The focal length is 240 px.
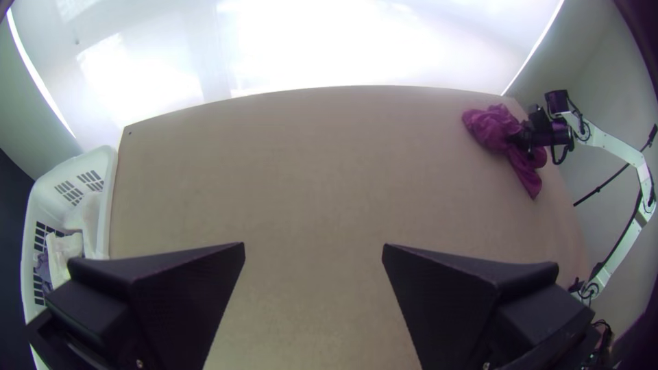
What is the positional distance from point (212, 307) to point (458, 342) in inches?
3.31

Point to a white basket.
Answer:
(103, 198)

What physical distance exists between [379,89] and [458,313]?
0.510 m

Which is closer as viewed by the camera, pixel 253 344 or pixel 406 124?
pixel 253 344

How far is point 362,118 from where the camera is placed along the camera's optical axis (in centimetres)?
42.7

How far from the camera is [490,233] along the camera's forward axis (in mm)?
342

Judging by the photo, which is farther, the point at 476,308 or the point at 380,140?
the point at 380,140

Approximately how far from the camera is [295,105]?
0.425 m

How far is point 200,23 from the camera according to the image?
1.361 ft

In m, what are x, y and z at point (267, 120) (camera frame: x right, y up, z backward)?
(-0.080, 0.124, -0.404)

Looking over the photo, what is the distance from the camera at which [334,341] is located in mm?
255

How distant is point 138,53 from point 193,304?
653 millimetres

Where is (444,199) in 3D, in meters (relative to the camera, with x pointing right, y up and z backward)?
(0.229, -0.016, -0.365)

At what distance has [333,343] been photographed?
9.99 inches

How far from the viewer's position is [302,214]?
33.1cm

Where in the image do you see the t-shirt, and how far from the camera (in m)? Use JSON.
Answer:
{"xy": [491, 127], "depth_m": 0.425}

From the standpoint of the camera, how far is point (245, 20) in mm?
453

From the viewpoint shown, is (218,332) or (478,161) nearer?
(218,332)

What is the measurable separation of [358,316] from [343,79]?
2.215 ft
